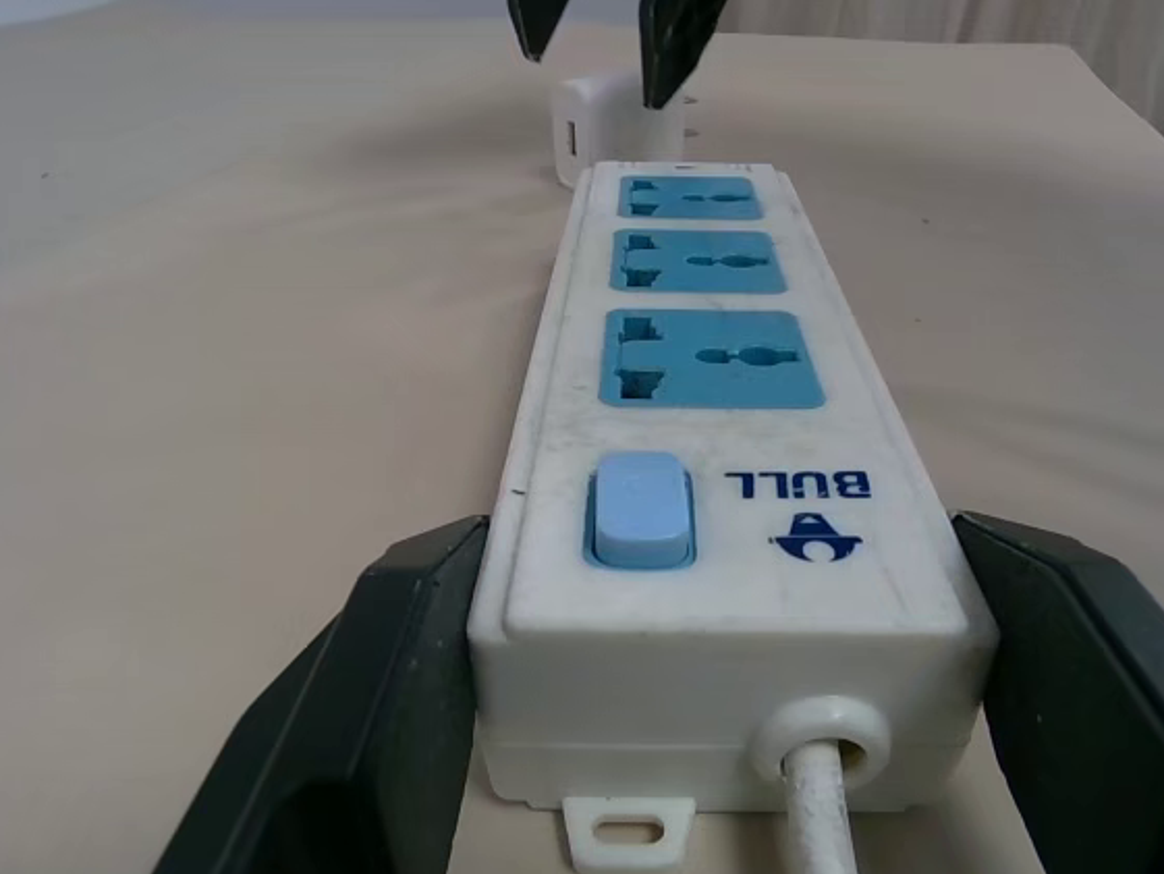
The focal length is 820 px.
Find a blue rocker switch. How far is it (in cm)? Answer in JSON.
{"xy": [644, 509], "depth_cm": 9.2}
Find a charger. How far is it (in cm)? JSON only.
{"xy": [621, 123], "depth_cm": 28.7}
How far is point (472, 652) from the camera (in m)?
0.087
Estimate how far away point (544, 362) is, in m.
0.130
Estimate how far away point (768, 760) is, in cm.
9.2
